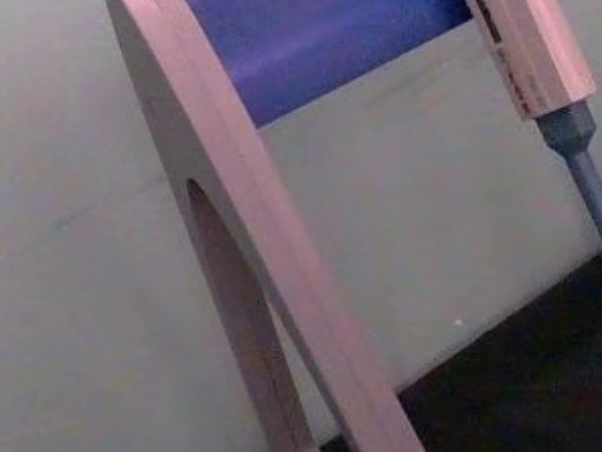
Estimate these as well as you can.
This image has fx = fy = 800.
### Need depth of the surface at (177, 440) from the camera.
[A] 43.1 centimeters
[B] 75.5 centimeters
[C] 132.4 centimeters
A

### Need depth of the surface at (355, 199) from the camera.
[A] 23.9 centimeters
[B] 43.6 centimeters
B

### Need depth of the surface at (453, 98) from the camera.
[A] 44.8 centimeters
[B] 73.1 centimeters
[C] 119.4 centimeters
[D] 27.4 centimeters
A

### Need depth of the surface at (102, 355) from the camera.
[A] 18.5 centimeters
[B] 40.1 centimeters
B

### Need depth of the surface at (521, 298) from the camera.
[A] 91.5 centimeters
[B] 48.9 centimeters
B

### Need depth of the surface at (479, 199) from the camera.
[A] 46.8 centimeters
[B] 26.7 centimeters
A

